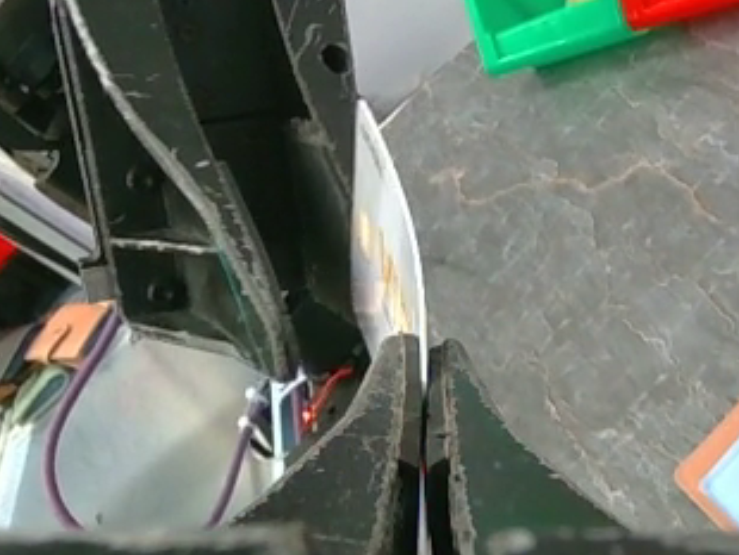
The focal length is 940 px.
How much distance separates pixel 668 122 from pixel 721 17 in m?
0.076

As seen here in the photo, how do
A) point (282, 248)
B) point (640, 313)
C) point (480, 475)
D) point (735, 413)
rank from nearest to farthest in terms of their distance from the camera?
1. point (480, 475)
2. point (282, 248)
3. point (735, 413)
4. point (640, 313)

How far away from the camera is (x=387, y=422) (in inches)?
4.22

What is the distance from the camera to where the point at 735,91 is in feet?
1.600

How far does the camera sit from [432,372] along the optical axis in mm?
129

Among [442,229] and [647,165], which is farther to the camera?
[442,229]

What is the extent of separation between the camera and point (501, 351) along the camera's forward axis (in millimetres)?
514

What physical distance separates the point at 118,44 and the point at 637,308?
311 millimetres

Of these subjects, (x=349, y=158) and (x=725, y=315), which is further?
(x=725, y=315)

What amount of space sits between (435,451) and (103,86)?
16.9cm

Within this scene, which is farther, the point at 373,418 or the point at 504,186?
the point at 504,186

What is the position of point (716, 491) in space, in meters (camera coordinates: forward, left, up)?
(0.358, -0.136, -0.084)

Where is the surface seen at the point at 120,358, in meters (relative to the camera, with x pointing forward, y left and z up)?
(0.903, 0.234, -0.076)

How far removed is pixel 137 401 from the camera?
822mm

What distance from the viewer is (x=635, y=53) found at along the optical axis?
574 millimetres

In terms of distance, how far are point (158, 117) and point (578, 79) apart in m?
0.441

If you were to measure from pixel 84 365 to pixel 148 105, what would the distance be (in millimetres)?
738

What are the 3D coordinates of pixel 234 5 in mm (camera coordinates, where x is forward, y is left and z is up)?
(244, 35, 71)

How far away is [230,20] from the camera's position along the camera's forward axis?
0.803 feet

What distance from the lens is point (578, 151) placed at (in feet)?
1.848

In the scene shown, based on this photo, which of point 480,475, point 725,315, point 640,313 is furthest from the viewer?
point 640,313

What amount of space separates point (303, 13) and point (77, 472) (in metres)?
0.679

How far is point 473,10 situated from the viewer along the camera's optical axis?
621 mm
